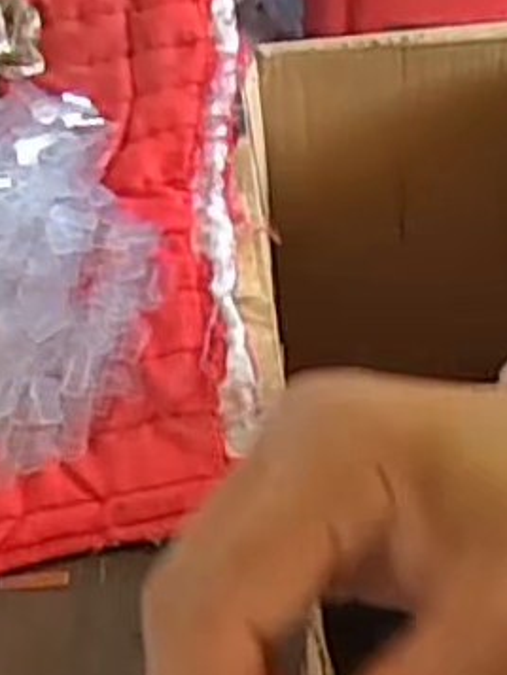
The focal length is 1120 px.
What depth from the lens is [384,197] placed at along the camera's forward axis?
93.9 cm

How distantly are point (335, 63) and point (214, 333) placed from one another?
19.98 inches

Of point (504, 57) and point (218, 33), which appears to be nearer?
point (218, 33)

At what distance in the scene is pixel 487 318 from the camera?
101.3 cm

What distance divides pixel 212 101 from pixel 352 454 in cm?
30.1

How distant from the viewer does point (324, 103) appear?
88.5cm

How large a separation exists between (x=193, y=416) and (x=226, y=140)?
13.4 centimetres

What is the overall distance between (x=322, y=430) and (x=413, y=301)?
31.14 inches

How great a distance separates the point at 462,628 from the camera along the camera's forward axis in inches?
8.20

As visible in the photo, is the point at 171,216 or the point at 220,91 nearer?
the point at 171,216

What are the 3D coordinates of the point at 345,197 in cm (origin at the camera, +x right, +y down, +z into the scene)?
(7.6, -11.3, 93.3)

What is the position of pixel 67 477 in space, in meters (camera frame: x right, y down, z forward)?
(-0.061, 0.046, 0.368)

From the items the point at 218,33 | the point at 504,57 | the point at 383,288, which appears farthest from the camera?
the point at 383,288

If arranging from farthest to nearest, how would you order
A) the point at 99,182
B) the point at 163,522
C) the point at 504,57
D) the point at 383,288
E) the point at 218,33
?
the point at 383,288
the point at 504,57
the point at 218,33
the point at 99,182
the point at 163,522

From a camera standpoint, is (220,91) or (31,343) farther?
(220,91)

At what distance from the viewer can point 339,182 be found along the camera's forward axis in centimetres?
92.4

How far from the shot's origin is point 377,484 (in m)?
0.20

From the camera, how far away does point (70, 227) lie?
0.43 meters

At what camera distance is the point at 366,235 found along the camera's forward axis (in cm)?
95.7

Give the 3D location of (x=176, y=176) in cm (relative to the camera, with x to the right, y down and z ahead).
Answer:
(-3.0, -6.2, 45.2)

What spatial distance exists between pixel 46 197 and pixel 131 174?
0.04m

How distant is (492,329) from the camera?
1023 mm

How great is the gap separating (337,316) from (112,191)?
561mm
